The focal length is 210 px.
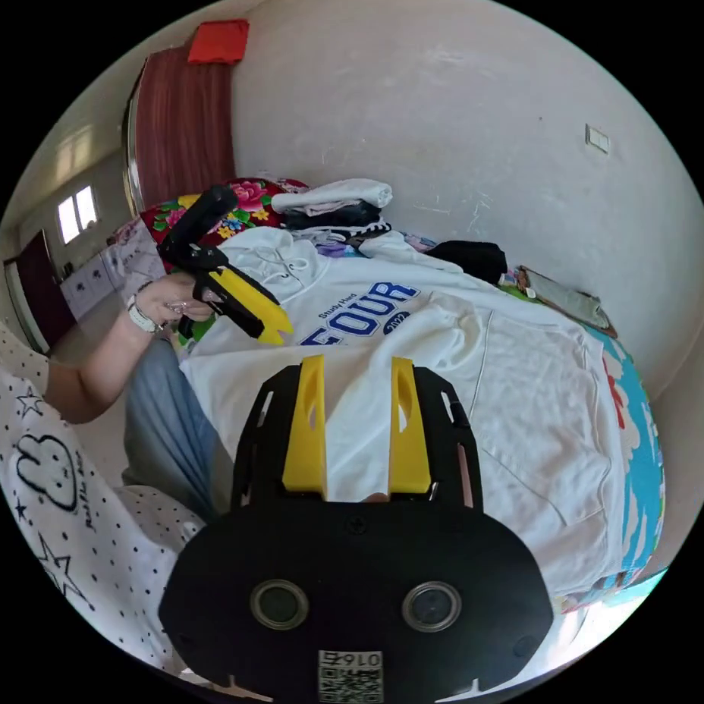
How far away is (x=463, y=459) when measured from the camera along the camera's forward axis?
64mm

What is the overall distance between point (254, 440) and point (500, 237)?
1054mm

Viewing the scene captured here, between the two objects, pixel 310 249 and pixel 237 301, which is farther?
pixel 310 249

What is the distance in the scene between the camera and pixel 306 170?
0.926 meters

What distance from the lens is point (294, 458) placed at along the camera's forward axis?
6.5 cm

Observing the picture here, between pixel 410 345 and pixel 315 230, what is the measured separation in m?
0.616

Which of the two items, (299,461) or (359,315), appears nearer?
(299,461)

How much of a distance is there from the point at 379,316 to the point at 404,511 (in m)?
0.363

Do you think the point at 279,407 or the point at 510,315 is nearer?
the point at 279,407

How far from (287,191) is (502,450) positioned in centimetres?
121.4

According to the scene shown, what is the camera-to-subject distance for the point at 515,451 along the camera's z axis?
192 millimetres

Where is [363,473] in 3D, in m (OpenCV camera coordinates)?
(0.012, 0.124, 0.199)

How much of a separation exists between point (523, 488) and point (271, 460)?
262mm

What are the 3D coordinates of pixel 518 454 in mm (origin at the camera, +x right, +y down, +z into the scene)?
(196, 119, 189)

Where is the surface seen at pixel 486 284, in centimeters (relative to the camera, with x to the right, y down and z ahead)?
(35.6, -18.1, 49.0)

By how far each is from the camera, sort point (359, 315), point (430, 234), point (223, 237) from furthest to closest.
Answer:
1. point (430, 234)
2. point (223, 237)
3. point (359, 315)

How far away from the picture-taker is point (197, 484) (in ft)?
1.145

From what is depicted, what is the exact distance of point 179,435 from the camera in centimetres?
36.3

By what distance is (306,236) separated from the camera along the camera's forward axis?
701 mm

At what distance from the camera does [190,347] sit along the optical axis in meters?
0.366

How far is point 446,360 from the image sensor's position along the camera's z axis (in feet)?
0.986

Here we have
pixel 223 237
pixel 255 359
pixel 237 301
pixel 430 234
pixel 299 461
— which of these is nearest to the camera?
pixel 299 461

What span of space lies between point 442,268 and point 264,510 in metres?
0.621
